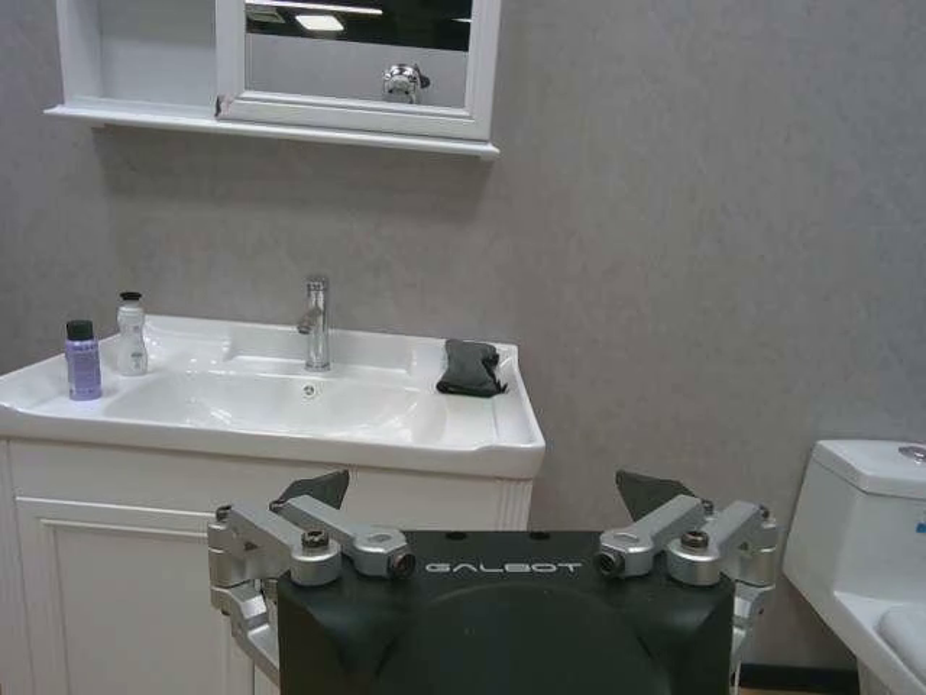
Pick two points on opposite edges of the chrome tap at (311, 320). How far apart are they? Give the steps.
Actual size ≈ 18.8 cm
Edges: (311, 275), (313, 369)
Apparent size = √((313 - 311)² + (369 - 275)²) = 94 px
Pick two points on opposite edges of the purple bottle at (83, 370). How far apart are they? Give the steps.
Actual size ≈ 12.5 cm
Edges: (78, 320), (86, 400)
Apparent size = √((86 - 78)² + (400 - 320)²) = 80 px
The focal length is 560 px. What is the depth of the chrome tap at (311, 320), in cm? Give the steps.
Distance from the camera = focal length · actual size / apparent size = 560 · 18.8 / 94 = 112.0 cm
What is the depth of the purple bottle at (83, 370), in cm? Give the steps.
Distance from the camera = focal length · actual size / apparent size = 560 · 12.5 / 80 = 87.5 cm
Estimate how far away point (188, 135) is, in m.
1.075
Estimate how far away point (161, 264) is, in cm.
114.1
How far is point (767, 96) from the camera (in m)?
1.044
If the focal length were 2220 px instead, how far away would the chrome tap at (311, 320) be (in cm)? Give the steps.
Distance from the camera = focal length · actual size / apparent size = 2220 · 18.8 / 94 = 444.0 cm
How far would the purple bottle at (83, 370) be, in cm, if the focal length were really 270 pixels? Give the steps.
Distance from the camera = focal length · actual size / apparent size = 270 · 12.5 / 80 = 42.2 cm
